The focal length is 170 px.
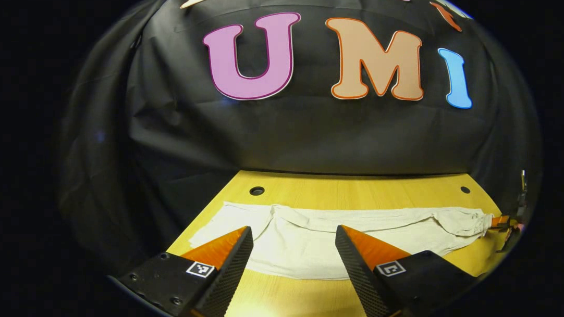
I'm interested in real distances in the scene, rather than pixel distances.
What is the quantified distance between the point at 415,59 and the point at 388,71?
0.121 meters

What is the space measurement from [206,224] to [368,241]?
1.471ft

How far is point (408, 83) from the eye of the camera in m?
0.336

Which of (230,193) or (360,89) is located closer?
(360,89)

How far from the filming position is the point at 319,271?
0.816 ft

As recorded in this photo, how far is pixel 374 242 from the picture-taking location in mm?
103

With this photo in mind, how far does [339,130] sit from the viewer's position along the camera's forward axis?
0.471m

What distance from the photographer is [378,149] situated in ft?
1.555

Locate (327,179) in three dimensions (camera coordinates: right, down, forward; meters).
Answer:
(0.163, 0.088, 0.578)

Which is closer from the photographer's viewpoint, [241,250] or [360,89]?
[241,250]

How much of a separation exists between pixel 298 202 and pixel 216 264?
41.8 centimetres

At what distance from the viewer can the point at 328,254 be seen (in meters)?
0.286

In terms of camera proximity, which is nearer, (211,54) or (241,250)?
(241,250)

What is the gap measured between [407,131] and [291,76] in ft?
1.344

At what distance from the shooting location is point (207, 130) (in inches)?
22.26

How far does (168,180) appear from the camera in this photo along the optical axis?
61.1cm

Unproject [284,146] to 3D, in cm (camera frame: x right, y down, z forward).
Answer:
(0.7, -4.6, 53.9)

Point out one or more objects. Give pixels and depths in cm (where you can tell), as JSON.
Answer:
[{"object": "desk", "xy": [326, 305]}, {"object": "trousers", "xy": [326, 237], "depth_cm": 33.4}]
